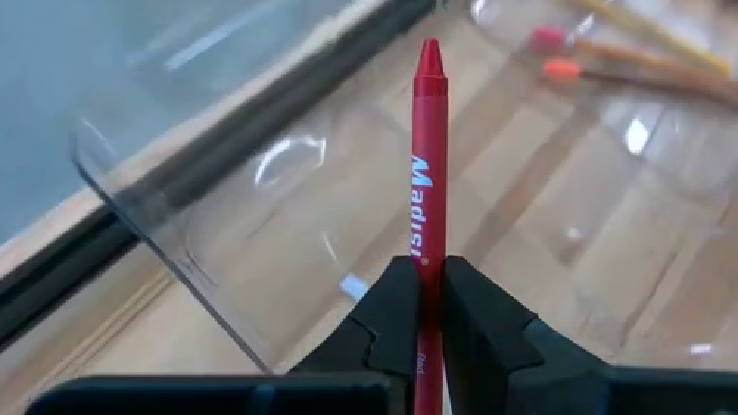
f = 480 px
* **extra depth of pixel (728,167) over pixel (217,342):** 8.2 cm.
* **further back: pixel (582,34) or pixel (55,131):** Pixel (55,131).
* **pixel (606,81) farther than pixel (86,356) by:** 10.7 cm.
